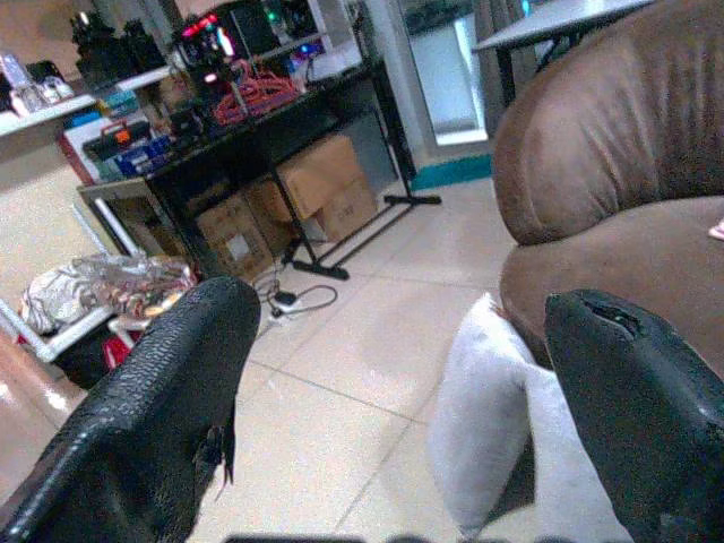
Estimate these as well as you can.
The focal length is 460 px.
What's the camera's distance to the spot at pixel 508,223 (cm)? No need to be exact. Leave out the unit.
99
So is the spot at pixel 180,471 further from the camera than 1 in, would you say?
yep
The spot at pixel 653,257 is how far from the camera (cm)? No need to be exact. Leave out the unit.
78
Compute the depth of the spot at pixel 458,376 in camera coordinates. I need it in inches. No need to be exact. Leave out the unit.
35
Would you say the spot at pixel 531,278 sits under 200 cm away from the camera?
yep
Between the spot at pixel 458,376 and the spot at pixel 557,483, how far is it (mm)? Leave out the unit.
267
